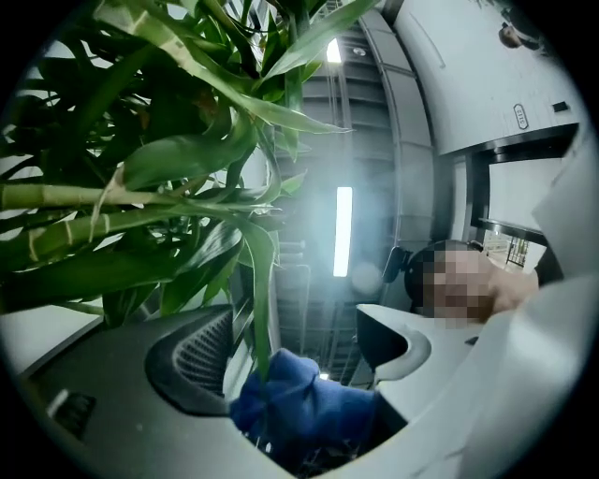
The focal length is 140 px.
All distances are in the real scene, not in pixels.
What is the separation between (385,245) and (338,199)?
115.5 centimetres

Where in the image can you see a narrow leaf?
(258, 300)

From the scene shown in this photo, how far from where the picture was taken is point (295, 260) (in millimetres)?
1859

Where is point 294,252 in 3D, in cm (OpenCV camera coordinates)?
(-7.1, 17.5, 183.4)

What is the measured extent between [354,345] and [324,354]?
718 mm

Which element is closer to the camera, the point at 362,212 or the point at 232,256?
the point at 232,256

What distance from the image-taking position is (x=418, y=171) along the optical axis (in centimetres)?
146.2

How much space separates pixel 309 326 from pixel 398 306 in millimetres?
1701

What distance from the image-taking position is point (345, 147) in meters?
1.775

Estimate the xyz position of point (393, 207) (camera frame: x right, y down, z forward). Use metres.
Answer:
(1.468, -0.496, 1.957)

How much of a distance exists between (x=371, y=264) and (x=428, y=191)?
1.416 metres

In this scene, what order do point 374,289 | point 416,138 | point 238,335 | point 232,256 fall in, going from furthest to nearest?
point 374,289, point 416,138, point 238,335, point 232,256

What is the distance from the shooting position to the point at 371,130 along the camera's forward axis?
1.729 m

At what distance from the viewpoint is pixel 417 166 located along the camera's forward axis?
56.98 inches

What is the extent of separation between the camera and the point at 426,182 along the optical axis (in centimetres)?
148.0

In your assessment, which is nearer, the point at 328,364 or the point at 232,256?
the point at 232,256

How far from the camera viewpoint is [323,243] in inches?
86.57

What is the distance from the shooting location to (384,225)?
2045 millimetres
